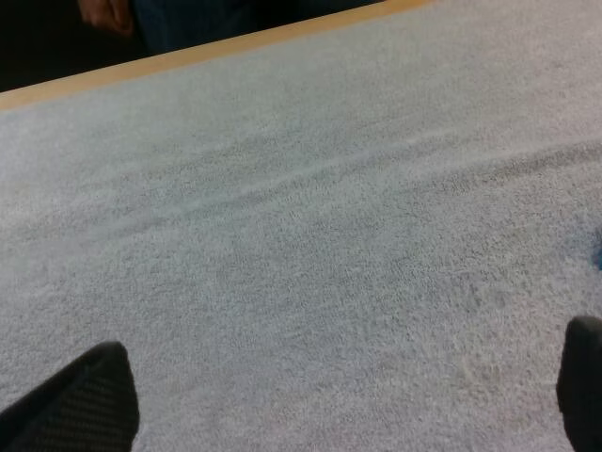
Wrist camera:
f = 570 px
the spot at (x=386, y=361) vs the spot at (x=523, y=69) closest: the spot at (x=386, y=361)
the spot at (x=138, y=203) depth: 48.6 centimetres
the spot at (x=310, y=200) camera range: 45.6 centimetres
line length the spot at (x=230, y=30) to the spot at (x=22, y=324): 45.1 centimetres
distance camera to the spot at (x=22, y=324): 41.3 centimetres
